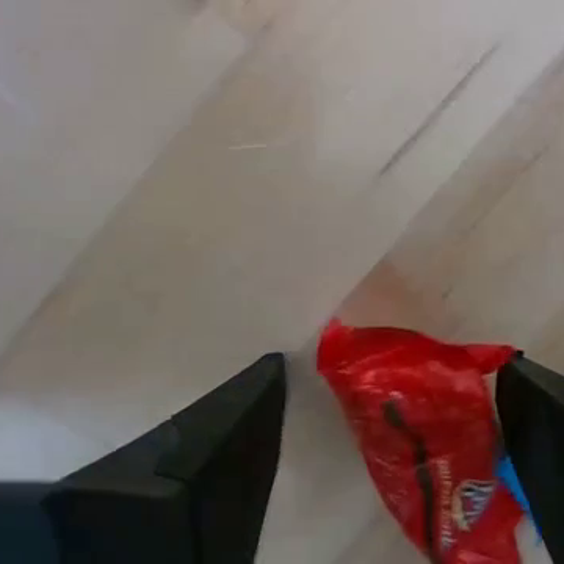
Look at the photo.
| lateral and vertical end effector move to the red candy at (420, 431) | Right by 0.004 metres / down by 0.001 metres |
